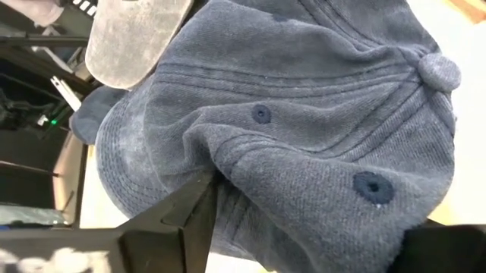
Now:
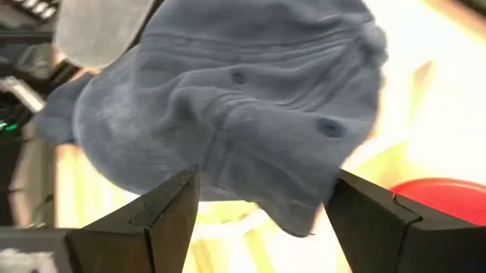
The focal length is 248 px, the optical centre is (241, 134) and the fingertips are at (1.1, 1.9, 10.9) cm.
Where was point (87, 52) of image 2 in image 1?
[111, 72]
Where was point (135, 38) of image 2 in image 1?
[155, 64]
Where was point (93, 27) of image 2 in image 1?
[118, 47]
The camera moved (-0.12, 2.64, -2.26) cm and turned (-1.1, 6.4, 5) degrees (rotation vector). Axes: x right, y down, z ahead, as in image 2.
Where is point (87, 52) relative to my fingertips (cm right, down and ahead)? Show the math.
Same point in image 1: (111, 72)
Lens distortion: small
Corrected for the turn = (111, 72) rotated by (1.1, -6.4, -5) degrees = (67, 76)
Disparity in y = 76 - 52 = 24 px
Pixels from centre = 76 - 134 = -58 px
Depth = (focal length * move down - pixels from centre * move ahead) / disparity = (248 * 2.64 - (-58) * (-2.26)) / 24 = (654.72 - 131.08) / 24 = 523.64 / 24 = 21.8 cm
Right of the camera ~ -13.7 cm
Down from the camera ~ -7.3 cm
Offset = (right, down, depth) - fingertips = (-13.7, -7.3, 21.8) - (1.1, 1.9, 10.9) = (-14.8, -9.2, 10.9) cm
Would closing now pinch that exact spot? no
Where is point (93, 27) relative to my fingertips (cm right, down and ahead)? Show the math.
Same point in image 1: (118, 47)
Lens distortion: small
Corrected for the turn = (118, 47) rotated by (1.1, -6.4, -5) degrees = (72, 49)
Disparity in y = 49 - 27 = 22 px
Pixels from centre = 49 - 134 = -85 px
Depth = (focal length * move down - pixels from centre * move ahead) / disparity = (248 * 2.64 - (-85) * (-2.26)) / 22 = (654.72 - 192.1) / 22 = 462.62 / 22 = 21.0 cm
Right of the camera ~ -12.7 cm
Down from the camera ~ -9.2 cm
Offset = (right, down, depth) - fingertips = (-12.7, -9.2, 21.0) - (1.1, 1.9, 10.9) = (-13.8, -11.1, 10.1) cm
Would closing now pinch that exact spot? no
